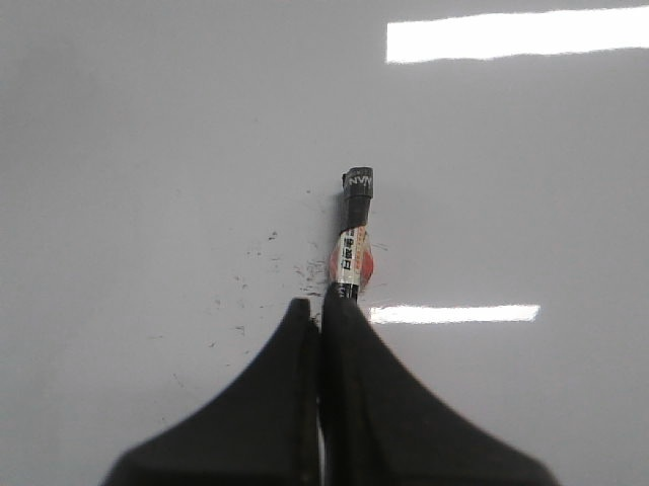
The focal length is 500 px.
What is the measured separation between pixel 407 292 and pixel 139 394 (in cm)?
19.0

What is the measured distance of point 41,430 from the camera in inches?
12.73

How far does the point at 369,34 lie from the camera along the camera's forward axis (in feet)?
1.264

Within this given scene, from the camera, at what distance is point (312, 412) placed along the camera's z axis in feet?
0.269

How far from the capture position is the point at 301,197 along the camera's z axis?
1.173ft

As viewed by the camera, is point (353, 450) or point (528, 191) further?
point (528, 191)

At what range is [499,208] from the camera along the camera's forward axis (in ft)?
1.160

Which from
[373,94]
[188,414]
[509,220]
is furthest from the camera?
[373,94]

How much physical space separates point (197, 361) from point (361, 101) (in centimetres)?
21.9

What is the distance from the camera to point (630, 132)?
1.194 ft

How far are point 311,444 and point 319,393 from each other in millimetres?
37

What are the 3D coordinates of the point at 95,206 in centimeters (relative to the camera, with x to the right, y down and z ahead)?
(-16.4, -1.0, 35.8)

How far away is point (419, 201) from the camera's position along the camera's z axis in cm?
35.5

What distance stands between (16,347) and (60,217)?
92mm

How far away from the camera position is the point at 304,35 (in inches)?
15.20

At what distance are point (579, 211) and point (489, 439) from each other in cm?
32.8

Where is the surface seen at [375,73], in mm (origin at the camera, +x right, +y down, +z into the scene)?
(38, -112, 378)

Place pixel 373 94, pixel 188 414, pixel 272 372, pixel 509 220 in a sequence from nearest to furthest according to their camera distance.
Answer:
pixel 272 372
pixel 188 414
pixel 509 220
pixel 373 94

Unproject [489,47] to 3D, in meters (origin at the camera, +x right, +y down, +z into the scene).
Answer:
(0.125, -0.132, 0.381)

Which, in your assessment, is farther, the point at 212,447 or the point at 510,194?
the point at 510,194

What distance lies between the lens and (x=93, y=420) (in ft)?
1.065

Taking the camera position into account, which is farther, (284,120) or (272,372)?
(284,120)

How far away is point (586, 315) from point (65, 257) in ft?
1.176
